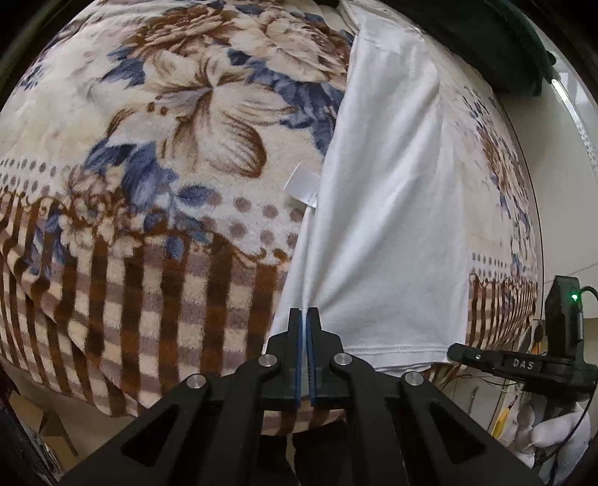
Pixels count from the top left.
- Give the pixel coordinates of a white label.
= [302, 184]
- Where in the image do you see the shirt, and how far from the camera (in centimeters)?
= [385, 209], 18.0 cm
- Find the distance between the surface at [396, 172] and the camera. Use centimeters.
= 19.3
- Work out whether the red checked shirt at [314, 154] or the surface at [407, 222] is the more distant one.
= not in the image
